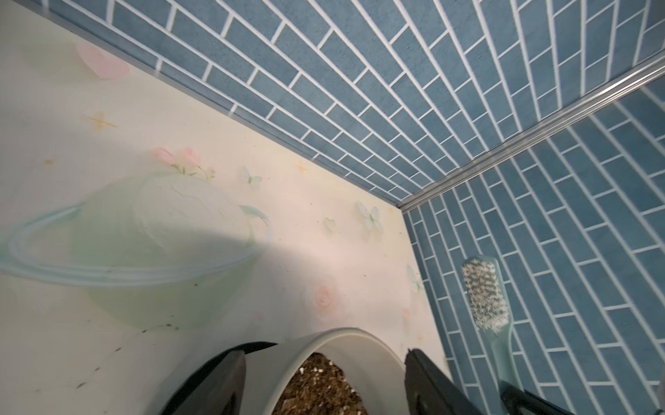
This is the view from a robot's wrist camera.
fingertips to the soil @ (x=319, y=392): 17cm
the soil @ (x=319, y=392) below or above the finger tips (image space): below
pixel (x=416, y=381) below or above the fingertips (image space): below
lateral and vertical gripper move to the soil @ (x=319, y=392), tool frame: left 1cm / down 16cm
